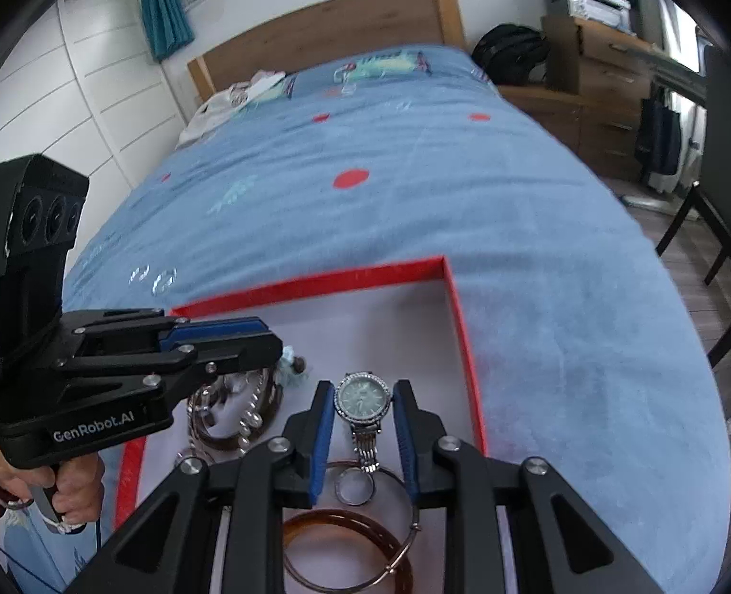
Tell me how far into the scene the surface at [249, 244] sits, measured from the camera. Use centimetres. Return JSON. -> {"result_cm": 28.5}
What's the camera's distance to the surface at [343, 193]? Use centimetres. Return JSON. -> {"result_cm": 30.7}
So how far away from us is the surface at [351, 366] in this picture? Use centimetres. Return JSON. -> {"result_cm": 16.9}
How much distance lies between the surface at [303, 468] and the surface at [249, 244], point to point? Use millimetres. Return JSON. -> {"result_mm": 259}
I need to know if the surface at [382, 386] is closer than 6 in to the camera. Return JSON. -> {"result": true}
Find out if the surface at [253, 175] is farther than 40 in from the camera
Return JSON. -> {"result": false}
